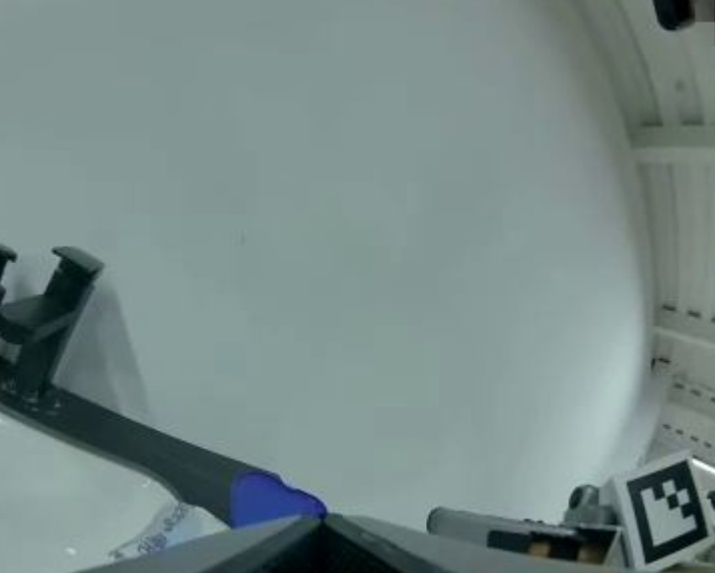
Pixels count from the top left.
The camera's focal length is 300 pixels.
the spot at pixel 171,191 depth value - 14 inches
viewer distance to the spot at pixel 319,385 - 19 inches
range the spot at pixel 359,497 to the spot at pixel 171,191 - 26 inches
camera-to-spot at pixel 385,257 distance - 21 inches
